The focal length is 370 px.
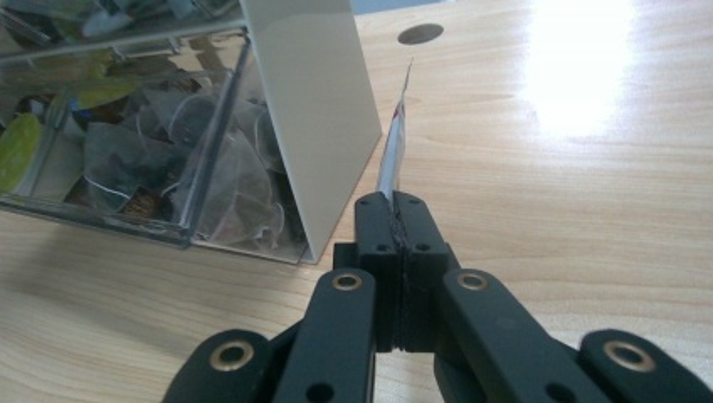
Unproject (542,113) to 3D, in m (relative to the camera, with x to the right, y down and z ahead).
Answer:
(0.131, -0.062, 0.256)

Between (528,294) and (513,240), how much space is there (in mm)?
31

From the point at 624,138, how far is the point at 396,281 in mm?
217

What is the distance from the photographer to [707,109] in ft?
0.720

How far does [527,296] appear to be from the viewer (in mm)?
172

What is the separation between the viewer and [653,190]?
19.2 centimetres

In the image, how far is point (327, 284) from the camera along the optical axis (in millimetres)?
69

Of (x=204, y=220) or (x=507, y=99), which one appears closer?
(x=204, y=220)

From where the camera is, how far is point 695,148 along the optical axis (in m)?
0.203

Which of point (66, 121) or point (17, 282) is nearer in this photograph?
point (66, 121)

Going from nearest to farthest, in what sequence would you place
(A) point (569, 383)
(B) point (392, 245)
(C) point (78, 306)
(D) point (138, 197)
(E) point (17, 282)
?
(A) point (569, 383) < (B) point (392, 245) < (D) point (138, 197) < (C) point (78, 306) < (E) point (17, 282)

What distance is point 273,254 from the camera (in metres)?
0.195

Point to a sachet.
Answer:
(392,151)

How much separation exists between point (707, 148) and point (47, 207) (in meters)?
0.356

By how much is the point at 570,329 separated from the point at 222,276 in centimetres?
19.1

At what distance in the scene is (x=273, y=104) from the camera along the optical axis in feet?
0.549

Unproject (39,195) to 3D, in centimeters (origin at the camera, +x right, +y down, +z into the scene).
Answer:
(-17.3, -0.3, 19.8)

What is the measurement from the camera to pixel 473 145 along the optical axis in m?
0.253
